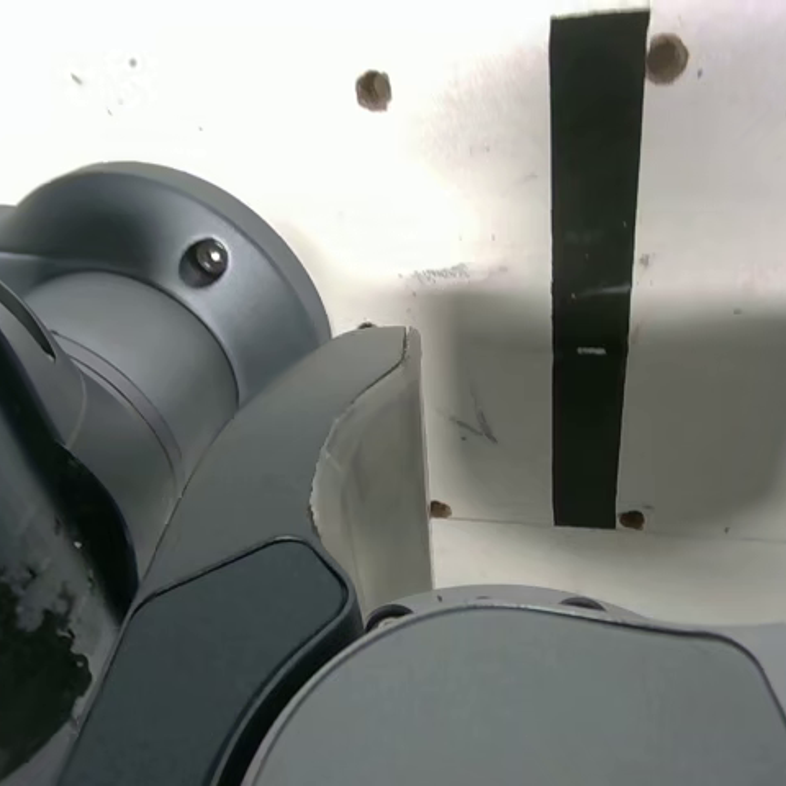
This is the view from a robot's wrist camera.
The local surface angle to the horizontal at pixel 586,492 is 1°.
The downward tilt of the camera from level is 53°.
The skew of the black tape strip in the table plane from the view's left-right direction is 82°.
